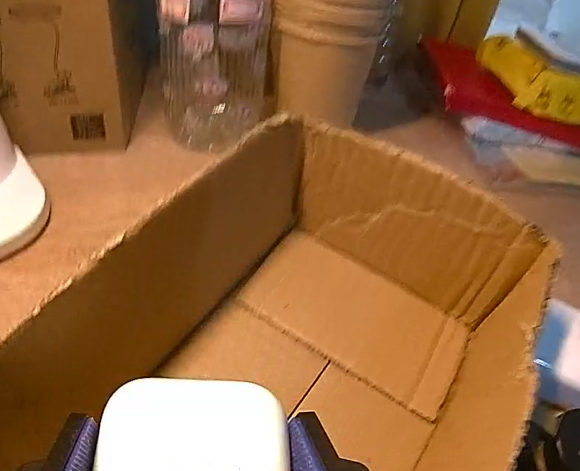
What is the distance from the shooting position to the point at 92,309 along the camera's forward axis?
4.91 inches

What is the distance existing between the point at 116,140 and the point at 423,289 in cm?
19.8

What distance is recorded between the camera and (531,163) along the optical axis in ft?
1.058

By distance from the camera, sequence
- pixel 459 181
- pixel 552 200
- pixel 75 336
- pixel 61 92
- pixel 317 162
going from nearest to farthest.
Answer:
pixel 75 336
pixel 459 181
pixel 317 162
pixel 61 92
pixel 552 200

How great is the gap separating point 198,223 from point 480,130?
0.261 m

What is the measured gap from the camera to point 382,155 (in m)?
0.182

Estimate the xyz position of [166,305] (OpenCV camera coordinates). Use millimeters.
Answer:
(-46, 26, 159)

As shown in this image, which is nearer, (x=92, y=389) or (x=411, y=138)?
(x=92, y=389)

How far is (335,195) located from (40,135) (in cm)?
18.6

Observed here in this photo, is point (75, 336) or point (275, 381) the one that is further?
point (275, 381)

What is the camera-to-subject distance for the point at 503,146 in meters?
0.333

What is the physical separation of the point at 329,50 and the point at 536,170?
197 mm

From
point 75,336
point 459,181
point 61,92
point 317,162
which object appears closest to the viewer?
point 75,336

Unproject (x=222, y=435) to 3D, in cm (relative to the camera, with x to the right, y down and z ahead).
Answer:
(-1.6, 5.0, 10.2)

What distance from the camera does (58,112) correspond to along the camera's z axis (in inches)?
9.39

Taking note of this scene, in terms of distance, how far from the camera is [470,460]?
112mm

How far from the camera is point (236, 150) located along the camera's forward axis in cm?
16.6

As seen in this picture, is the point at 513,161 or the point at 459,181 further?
the point at 513,161

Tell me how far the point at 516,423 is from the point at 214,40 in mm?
213

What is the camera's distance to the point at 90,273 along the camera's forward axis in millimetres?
120

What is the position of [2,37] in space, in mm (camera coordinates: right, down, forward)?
(-150, -120, 194)

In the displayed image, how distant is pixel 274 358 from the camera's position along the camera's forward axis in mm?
178

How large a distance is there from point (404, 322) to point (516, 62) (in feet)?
0.841
